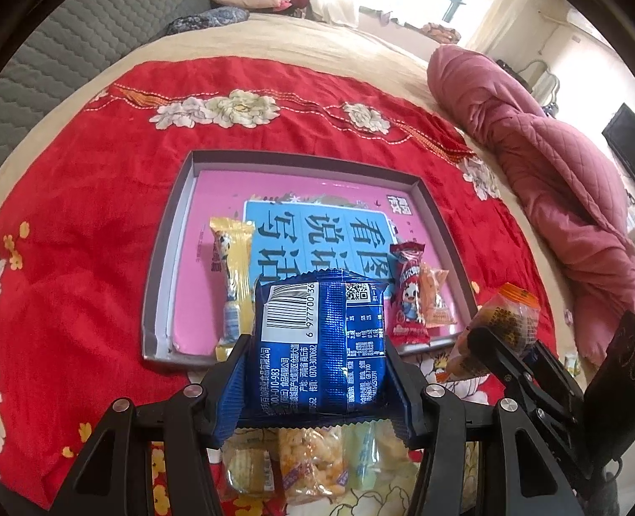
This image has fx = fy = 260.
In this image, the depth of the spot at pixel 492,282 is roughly 32.6 centimetres.
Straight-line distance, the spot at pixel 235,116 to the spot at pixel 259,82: 14.5 centimetres.
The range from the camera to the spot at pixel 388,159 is 37.7 centimetres.
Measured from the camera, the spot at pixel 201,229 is 23.2 centimetres away.
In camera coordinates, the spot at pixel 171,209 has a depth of 21.3 centimetres.
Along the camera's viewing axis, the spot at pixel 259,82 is 41.0 centimetres out.
